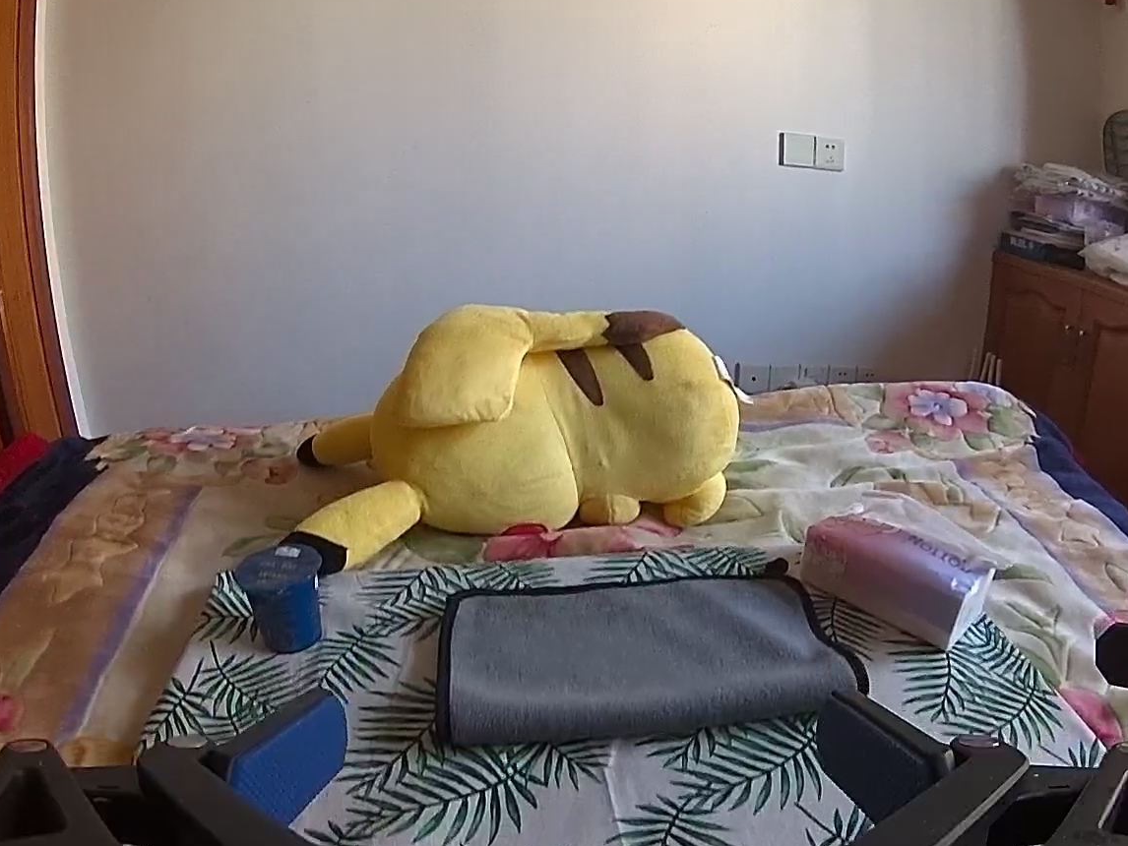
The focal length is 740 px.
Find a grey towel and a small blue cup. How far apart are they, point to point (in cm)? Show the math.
Grey towel: pixel (638, 662), depth ≈ 51.5 cm
Small blue cup: pixel (279, 596), depth ≈ 50.1 cm
Gap across the image ≈ 26.5 cm
Depth gap = 51.5 - 50.1 = 1.4 cm
Straight-line distance = √(gap across the image² + depth gap²) = √(26.5² + 1.4²) = 26.5 cm
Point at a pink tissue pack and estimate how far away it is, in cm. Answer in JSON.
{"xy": [899, 576], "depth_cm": 55.3}
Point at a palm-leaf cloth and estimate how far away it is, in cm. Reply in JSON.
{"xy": [402, 788], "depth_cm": 41.4}
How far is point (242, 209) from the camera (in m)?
1.457
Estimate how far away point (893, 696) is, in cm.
49.3
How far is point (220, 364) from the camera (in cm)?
162.7
